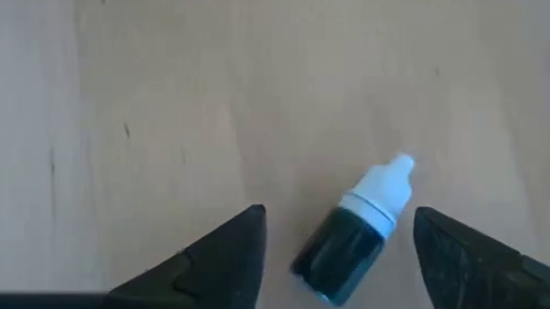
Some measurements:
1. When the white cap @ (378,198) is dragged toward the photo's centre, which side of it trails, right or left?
Right.
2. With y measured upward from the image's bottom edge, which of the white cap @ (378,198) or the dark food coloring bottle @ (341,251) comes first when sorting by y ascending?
The dark food coloring bottle.
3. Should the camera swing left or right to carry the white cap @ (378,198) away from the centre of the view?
Left.
